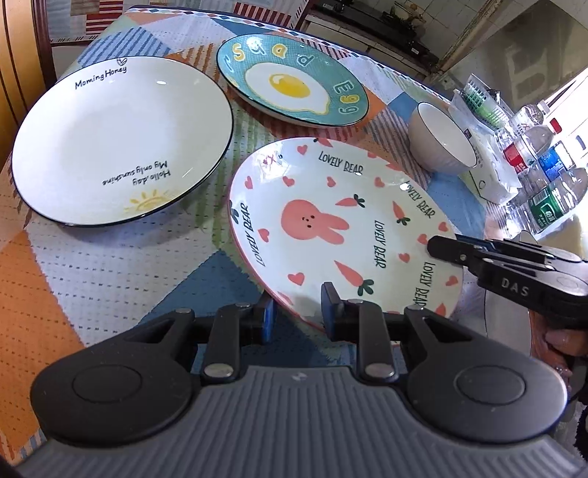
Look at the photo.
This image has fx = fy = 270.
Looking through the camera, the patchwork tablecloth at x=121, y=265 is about 16 centimeters away.
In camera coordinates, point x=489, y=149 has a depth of 41 centimeters.
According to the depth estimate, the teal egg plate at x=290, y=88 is 32 centimeters from the camera.
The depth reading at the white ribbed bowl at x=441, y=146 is 30 centimeters.
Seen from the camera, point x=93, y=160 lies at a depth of 18 centimeters.
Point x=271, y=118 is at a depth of 29 centimeters.
